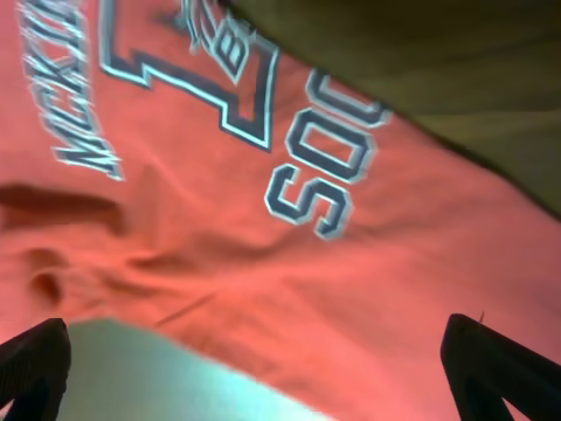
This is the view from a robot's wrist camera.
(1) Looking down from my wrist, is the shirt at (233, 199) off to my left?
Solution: yes
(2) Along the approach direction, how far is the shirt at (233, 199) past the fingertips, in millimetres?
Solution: 144 millimetres
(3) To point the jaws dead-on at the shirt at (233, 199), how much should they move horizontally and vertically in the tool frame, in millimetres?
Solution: left by 13 millimetres; down by 21 millimetres
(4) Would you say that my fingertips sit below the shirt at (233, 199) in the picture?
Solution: yes
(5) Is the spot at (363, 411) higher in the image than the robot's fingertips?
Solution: no
